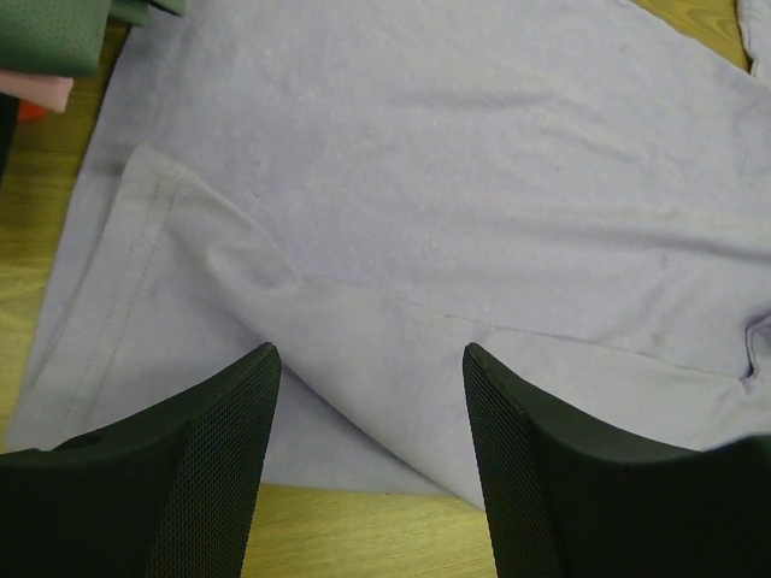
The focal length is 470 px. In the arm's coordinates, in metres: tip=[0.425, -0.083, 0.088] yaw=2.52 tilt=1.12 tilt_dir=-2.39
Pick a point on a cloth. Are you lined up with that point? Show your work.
Cloth: at (464, 169)
Where the gripper would land if lowered vertically: (314, 366)
Gap right in the picture: about 0.081 m
Gap up in the picture: about 0.111 m
Picture right, in the arm's axes = (cos(yaw), sin(yaw)) = (cos(2.52), sin(2.52)) = (-0.813, 0.582)
Picture up, in the arm's axes = (-sin(yaw), cos(yaw)) = (-0.582, -0.813)
Move = gap right * picture right + gap up * picture up = 0.081 * (-0.813, 0.582) + 0.111 * (-0.582, -0.813) = (-0.130, -0.043) m
Goal = tip + move = (0.425, -0.083) + (-0.130, -0.043) = (0.295, -0.126) m
Distance to move = sqrt((-0.130)^2 + (-0.043)^2) = 0.137 m
Lined up (within 0.02 m)? 0.137 >= 0.02, so no
